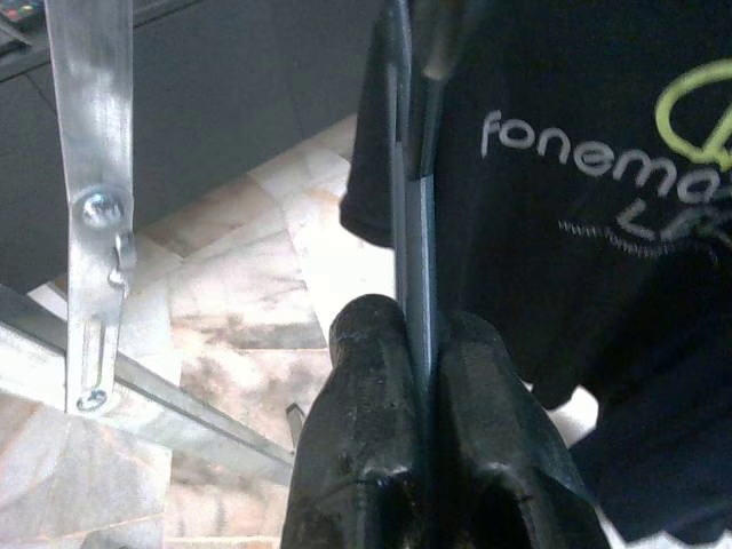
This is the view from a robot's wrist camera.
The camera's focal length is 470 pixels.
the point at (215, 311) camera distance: 100.8 centimetres.
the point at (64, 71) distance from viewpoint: 13.0 centimetres.
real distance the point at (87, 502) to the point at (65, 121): 91.1 centimetres.
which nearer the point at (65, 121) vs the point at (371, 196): The point at (65, 121).
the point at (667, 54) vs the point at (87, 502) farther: The point at (87, 502).
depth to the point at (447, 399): 6.7 centimetres.
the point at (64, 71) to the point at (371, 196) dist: 26.5 centimetres.
